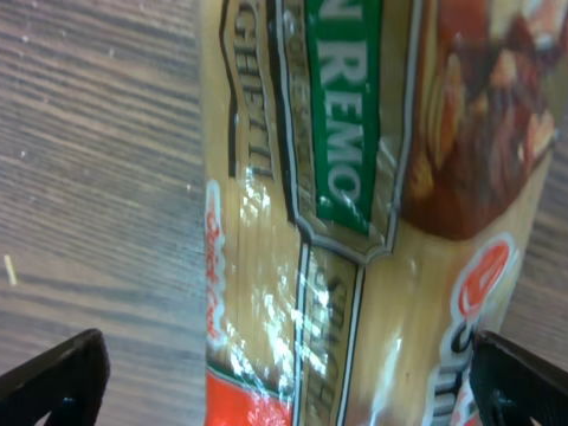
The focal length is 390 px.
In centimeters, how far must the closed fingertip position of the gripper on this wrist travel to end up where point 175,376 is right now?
8.4

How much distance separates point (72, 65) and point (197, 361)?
0.114m

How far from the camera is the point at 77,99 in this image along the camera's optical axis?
120 millimetres

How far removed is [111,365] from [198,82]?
0.124 metres

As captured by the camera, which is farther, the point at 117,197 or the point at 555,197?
the point at 117,197

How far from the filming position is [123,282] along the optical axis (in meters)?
0.144

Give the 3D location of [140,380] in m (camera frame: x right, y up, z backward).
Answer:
(-0.061, -0.071, -0.163)

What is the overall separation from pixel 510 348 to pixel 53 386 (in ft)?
0.306

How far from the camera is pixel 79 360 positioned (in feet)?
0.274

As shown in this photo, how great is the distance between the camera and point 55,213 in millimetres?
138

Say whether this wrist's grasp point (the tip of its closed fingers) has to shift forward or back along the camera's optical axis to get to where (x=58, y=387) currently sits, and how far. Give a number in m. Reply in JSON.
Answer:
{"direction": "back", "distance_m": 0.019}

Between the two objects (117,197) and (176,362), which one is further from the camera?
(176,362)

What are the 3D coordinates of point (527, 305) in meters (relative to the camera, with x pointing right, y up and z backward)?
(0.076, -0.029, -0.119)

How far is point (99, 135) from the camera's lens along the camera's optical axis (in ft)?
0.405

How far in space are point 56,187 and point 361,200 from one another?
0.369 feet

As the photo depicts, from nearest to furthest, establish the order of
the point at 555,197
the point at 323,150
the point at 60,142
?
the point at 323,150, the point at 555,197, the point at 60,142

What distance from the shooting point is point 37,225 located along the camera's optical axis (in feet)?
0.464

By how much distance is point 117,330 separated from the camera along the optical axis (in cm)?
15.4

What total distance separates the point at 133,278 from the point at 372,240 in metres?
0.102

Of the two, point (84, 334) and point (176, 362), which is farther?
point (176, 362)

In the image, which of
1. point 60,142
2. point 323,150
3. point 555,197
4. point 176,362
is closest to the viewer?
point 323,150

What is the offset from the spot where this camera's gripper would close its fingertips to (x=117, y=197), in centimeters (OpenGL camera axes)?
(-5.7, 4.0, -3.6)

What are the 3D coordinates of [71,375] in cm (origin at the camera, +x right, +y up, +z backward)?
(-4.5, -3.4, -8.1)

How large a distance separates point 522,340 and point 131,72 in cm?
14.9

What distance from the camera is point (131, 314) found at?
0.149 m

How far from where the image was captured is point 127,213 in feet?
0.435

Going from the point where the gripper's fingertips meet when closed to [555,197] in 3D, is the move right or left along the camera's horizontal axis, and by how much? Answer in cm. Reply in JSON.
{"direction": "right", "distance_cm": 7.6}
